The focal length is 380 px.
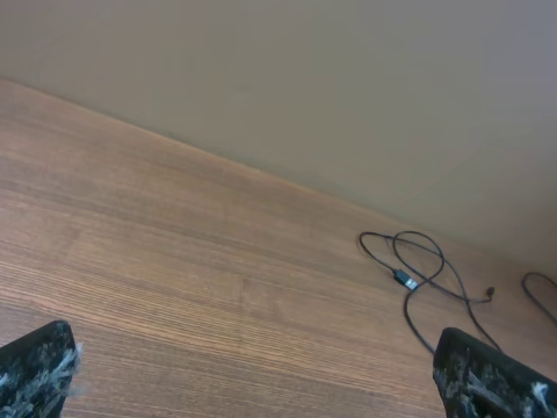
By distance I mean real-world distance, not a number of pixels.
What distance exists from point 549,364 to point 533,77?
0.43 meters

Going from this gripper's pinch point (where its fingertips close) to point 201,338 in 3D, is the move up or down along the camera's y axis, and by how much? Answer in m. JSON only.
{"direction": "down", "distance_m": 0.072}

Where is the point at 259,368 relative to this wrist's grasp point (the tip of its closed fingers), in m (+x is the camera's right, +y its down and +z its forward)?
(-0.010, 0.096, 0.211)

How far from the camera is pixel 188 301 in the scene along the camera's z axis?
332 mm

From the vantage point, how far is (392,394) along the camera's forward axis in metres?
0.34

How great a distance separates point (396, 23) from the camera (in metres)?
0.55

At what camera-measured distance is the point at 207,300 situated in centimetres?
34.3

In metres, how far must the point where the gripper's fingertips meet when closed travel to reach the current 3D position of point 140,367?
0.21

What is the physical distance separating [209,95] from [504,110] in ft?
1.58

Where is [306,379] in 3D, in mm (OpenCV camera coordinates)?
(24, 144, 318)

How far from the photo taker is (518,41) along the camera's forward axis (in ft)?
1.90

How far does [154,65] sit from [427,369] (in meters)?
0.53

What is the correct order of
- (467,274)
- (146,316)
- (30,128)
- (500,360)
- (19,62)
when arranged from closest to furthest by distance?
(500,360)
(146,316)
(30,128)
(19,62)
(467,274)

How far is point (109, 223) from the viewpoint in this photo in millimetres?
371

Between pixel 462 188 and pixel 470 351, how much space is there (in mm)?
692

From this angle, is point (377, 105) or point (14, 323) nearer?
point (14, 323)

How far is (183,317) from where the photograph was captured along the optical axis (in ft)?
1.03

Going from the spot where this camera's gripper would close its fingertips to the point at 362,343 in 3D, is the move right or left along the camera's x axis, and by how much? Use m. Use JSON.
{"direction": "right", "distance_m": 0.091}

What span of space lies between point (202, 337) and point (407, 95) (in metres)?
0.49

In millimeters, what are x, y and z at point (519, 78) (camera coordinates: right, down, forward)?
(380, -207, 608)

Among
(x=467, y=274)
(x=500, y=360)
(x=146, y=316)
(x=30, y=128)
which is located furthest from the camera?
(x=467, y=274)

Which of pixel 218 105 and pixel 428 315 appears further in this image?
pixel 218 105

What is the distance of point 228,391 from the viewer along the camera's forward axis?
0.909ft

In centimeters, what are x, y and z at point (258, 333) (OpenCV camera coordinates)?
(-1.9, 11.2, 33.6)

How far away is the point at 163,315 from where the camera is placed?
1.012ft

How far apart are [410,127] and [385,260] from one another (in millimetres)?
232
